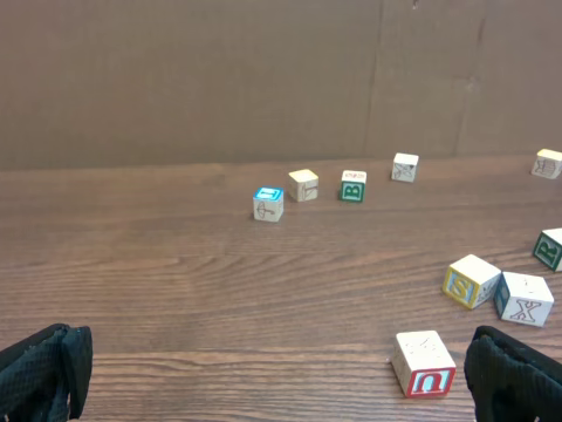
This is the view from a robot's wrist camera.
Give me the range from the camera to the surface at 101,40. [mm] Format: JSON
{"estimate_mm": 528}
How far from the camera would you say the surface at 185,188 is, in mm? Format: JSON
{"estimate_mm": 531}
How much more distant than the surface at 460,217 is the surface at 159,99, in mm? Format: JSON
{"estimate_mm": 115}
